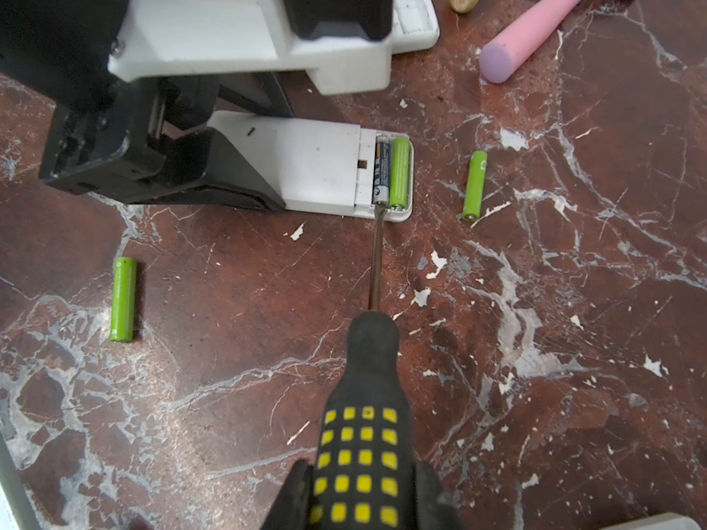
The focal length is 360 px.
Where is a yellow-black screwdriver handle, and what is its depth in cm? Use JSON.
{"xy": [361, 515], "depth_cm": 6.5}
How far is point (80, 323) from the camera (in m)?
0.197
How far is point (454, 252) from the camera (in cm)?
22.2
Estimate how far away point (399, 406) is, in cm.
8.2
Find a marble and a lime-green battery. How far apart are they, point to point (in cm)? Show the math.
Marble: pixel (656, 289), depth: about 22.4 cm
Lime-green battery: pixel (126, 267), depth: about 19.7 cm
Offset in the image plane: about 31.7 cm
Depth offset = 22.4 - 19.7 = 2.7 cm
Straight-line distance = sqrt(offset in the image plane^2 + depth offset^2) = sqrt(31.7^2 + 2.7^2) = 31.8 cm
